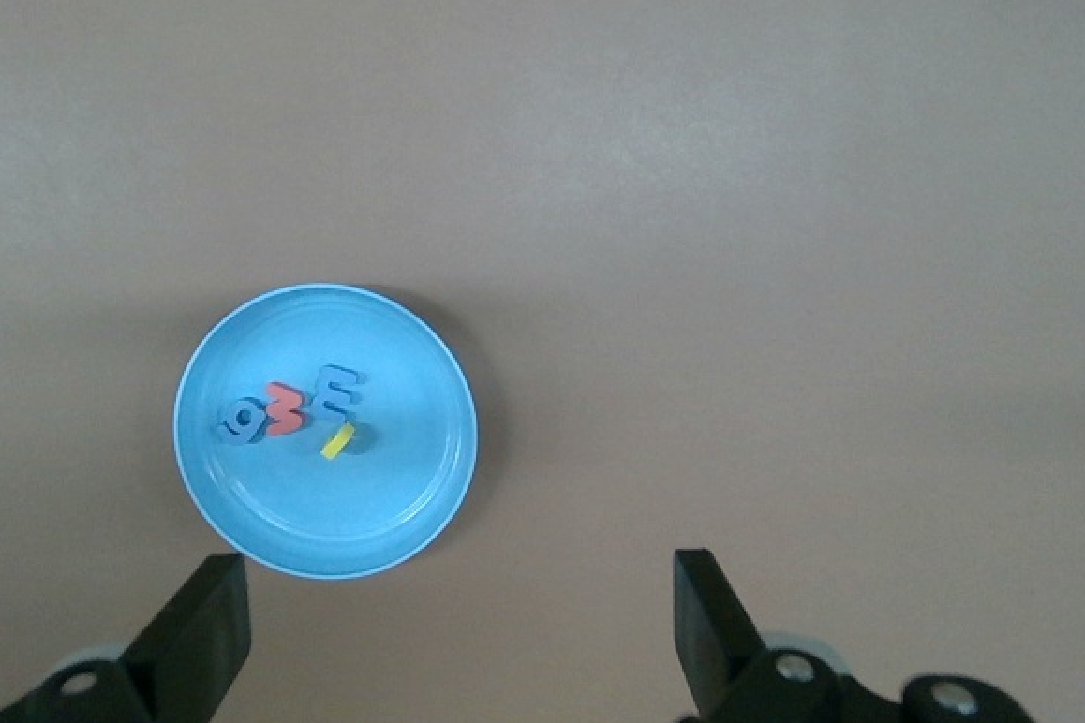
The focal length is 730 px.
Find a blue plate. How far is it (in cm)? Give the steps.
Position in the image: (308, 364)
Edges: (175, 431), (476, 431)
Size in pixels = 476 - 175 = 301 px
True size ≈ 19.6 cm
Distance from the camera = focal length · true size / size in pixels = 730 · 19.6 / 301 = 47.5 cm
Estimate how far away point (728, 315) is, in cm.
47.9
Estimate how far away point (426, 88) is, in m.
0.468
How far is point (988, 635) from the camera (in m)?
0.501
